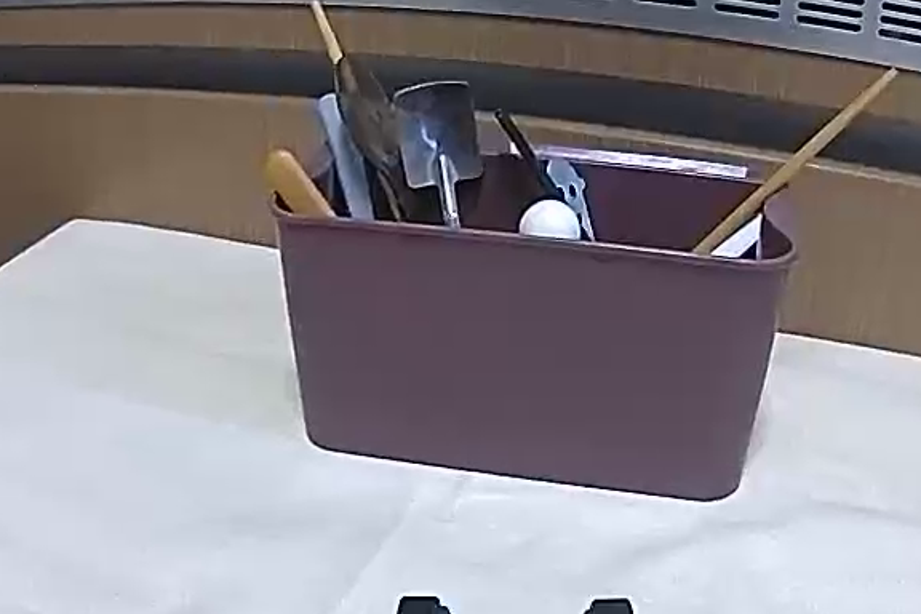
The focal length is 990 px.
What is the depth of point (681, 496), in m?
0.38
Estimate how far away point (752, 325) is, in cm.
33.7
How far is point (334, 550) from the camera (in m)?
0.35
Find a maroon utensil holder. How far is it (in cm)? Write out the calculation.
Location: (480, 347)
Opposite edges: (285, 288), (771, 346)
Size in the image = sqrt((771 - 285)**2 + (346 - 288)**2) = 489 px
True size ~ 18.0 cm
Distance from the camera = focal length * true size / size in the image = 990 * 18.0 / 489 = 36.4 cm
